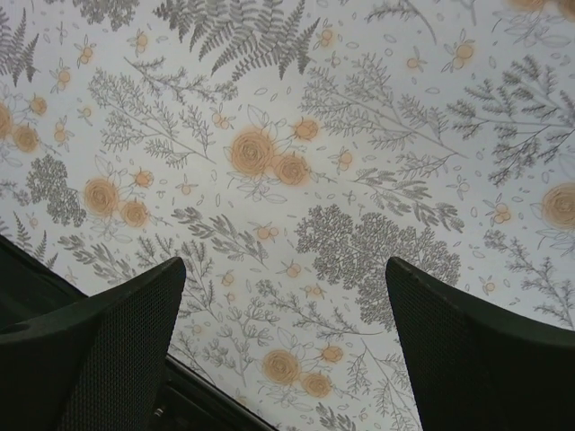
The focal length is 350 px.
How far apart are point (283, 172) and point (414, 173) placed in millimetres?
119

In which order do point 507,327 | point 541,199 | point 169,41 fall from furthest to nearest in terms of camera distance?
point 169,41
point 541,199
point 507,327

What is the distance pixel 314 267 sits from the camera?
1.123ft

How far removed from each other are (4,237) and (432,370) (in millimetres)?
473

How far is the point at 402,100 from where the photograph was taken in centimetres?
30.6

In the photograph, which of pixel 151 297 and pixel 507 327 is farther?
pixel 151 297

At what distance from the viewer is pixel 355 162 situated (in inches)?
12.64

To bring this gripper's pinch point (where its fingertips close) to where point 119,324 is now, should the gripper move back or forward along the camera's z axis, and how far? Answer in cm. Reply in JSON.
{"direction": "back", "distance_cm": 5.6}

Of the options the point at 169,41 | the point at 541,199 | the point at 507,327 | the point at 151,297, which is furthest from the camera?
the point at 169,41

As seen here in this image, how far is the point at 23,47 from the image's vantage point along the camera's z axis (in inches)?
14.19

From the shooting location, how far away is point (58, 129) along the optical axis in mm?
368

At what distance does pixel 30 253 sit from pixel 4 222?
0.05 m

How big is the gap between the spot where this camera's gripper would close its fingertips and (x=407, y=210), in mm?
204

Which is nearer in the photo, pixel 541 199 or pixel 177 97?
pixel 541 199

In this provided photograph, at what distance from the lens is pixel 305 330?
35.4cm

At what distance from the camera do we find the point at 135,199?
36.5cm

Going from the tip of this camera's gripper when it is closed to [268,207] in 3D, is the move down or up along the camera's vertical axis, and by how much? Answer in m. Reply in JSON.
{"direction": "up", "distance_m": 0.030}

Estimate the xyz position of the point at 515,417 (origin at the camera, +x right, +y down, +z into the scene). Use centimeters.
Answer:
(4.4, 3.8, 6.7)

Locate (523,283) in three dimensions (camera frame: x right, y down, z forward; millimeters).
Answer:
(210, 57, 312)

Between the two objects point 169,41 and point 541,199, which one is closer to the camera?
point 541,199

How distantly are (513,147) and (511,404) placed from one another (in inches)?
11.44

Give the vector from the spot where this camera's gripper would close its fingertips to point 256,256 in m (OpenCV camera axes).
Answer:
(-0.030, 0.017, 0.202)

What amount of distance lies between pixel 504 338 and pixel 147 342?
0.320 ft

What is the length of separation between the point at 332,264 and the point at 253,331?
110mm

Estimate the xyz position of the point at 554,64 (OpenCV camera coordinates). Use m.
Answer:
(0.216, -0.126, 0.282)

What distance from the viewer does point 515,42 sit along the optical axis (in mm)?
285

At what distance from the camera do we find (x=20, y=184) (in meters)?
0.39
